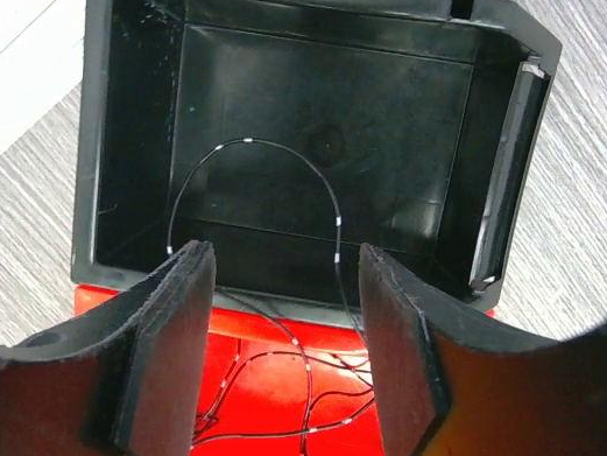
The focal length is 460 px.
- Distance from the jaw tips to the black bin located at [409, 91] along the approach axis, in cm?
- The black bin located at [409, 91]: 10.2 cm.
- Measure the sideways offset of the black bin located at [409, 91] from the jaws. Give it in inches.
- About 2.4 in to the right, I think.
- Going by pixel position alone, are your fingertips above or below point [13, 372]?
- In the picture, the fingertips are above point [13, 372].
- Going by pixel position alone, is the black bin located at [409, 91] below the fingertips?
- No.
